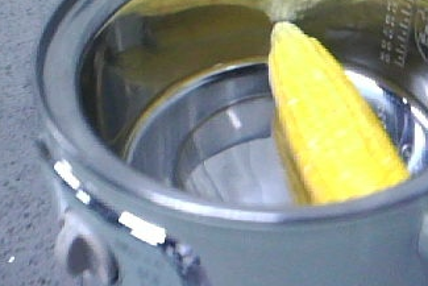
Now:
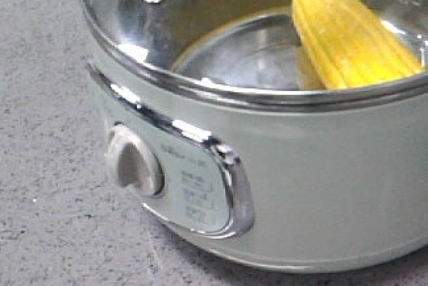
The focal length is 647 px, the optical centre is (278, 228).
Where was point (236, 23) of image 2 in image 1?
[207, 73]
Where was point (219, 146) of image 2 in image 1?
[177, 248]
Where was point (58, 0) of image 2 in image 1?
[21, 26]
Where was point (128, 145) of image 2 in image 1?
[79, 237]
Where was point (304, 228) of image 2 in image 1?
out of view
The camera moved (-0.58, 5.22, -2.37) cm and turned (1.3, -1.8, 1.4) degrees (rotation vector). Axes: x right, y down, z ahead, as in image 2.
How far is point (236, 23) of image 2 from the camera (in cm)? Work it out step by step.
Same point in image 1: (207, 73)
Lens distortion: small
Corrected for the turn = (207, 73) rotated by (-1.3, 1.8, -1.4) degrees = (224, 90)
Disparity in y = 90 - 23 = 67 px
Pixels from centre = 90 - 228 = -138 px
Depth = (focal length * move down - pixels from centre * move ahead) / disparity = (647 * 5.22 - (-138) * (-2.37)) / 67 = (3377.34 - 327.06) / 67 = 3050.28 / 67 = 45.5 cm
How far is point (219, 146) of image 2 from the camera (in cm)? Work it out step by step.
Same point in image 1: (177, 248)
Lens distortion: small
Corrected for the turn = (177, 248) rotated by (-1.3, 1.8, -1.4) degrees = (198, 265)
Disparity in y = 265 - 146 = 119 px
Pixels from centre = 265 - 228 = 37 px
Depth = (focal length * move down - pixels from centre * move ahead) / disparity = (647 * 5.22 - 37 * (-2.37)) / 119 = (3377.34 - (-87.69)) / 119 = 3465.03 / 119 = 29.1 cm
